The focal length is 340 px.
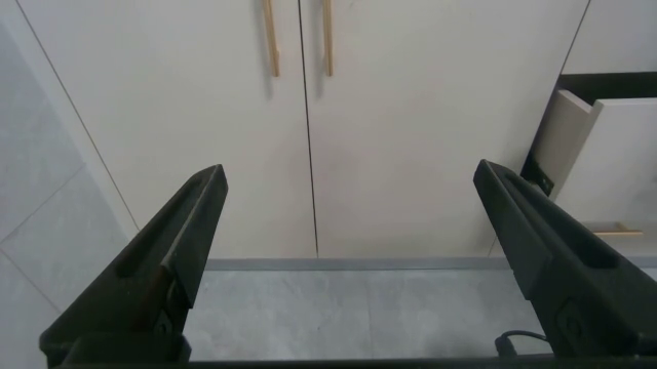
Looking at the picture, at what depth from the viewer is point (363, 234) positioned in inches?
29.19

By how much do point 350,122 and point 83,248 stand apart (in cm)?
55.0

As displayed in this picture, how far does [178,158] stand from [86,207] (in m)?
0.20

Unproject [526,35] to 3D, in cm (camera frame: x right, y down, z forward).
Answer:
(28.3, -22.3, 48.2)

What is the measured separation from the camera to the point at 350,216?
2.323 ft

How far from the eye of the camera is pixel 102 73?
52.2 centimetres

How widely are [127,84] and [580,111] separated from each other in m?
0.70

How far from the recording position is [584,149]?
0.51m

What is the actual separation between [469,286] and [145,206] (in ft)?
2.55

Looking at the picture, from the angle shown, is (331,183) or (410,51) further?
(331,183)

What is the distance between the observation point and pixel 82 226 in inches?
24.51

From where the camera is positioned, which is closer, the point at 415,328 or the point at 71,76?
the point at 71,76

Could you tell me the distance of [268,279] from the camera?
0.87 m

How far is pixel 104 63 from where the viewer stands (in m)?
0.51

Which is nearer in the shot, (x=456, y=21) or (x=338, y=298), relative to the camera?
(x=456, y=21)

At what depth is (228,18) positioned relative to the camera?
0.47 m

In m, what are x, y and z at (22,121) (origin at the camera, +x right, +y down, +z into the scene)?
(-0.474, -0.105, 0.511)

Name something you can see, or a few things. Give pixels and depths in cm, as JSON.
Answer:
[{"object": "cupboard doors", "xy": [303, 113], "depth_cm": 56.1}]
